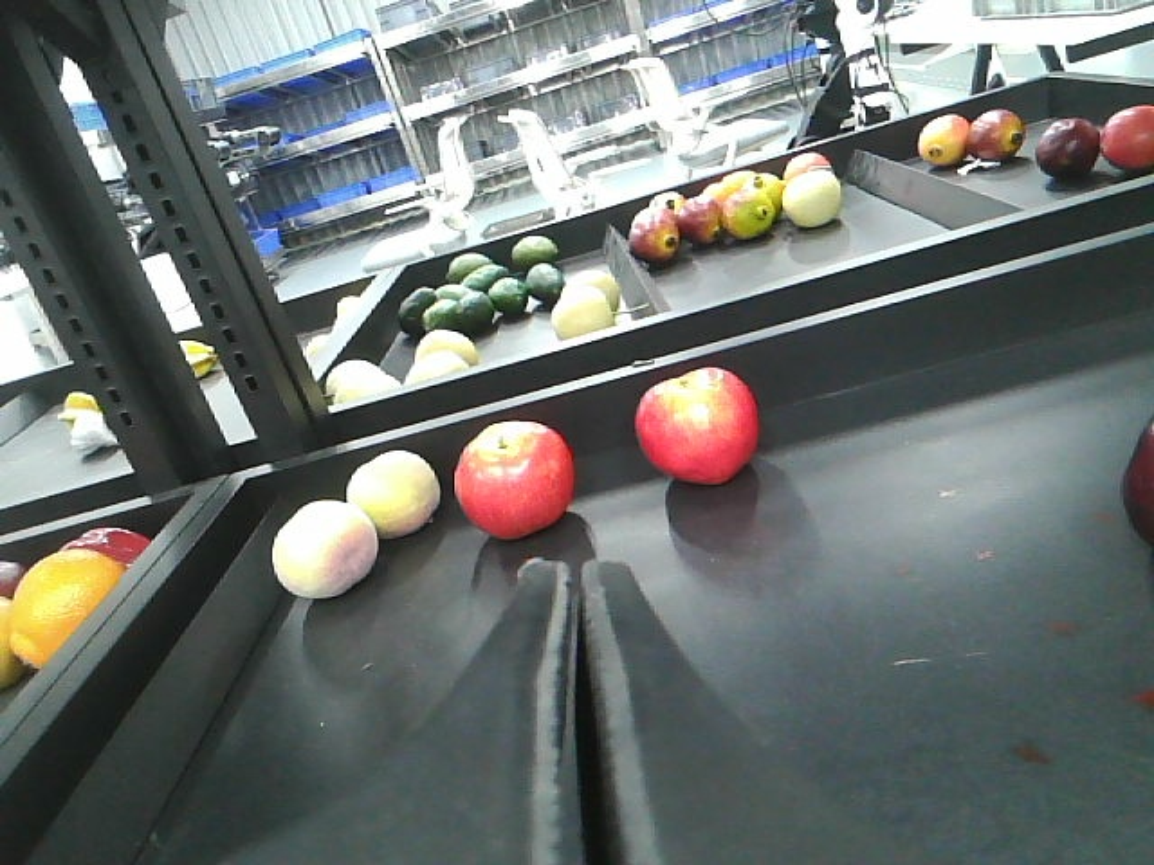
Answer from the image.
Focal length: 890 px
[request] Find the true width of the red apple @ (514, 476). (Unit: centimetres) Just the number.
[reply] 9.6
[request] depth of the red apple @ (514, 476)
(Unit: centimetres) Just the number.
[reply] 69.5
